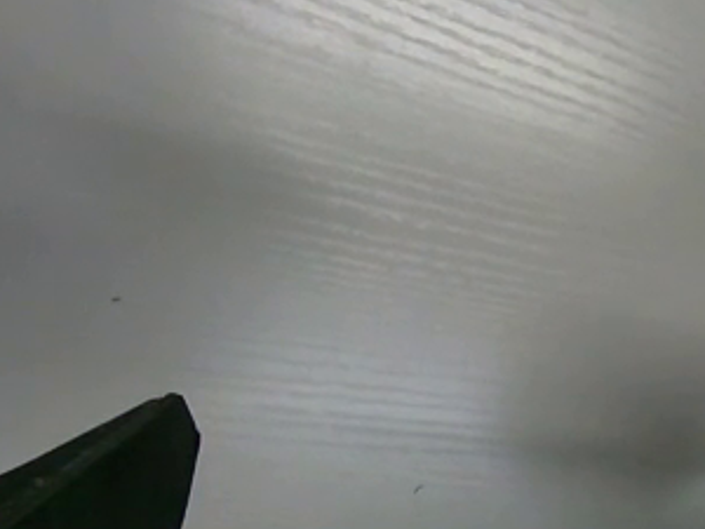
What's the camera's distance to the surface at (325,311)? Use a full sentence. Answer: The surface at (325,311) sits 25.0 centimetres from the camera.
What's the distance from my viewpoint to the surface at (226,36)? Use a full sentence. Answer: Measured from the camera, the surface at (226,36) is 22.0 centimetres away.
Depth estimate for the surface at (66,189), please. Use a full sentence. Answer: The distance between the lens and the surface at (66,189) is 22.1 centimetres.
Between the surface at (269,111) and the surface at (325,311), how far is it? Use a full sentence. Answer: The distance of the surface at (325,311) from the surface at (269,111) is about 5.5 centimetres.
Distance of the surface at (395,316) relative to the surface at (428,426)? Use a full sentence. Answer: The distance separating the surface at (428,426) and the surface at (395,316) is roughly 3.8 centimetres.
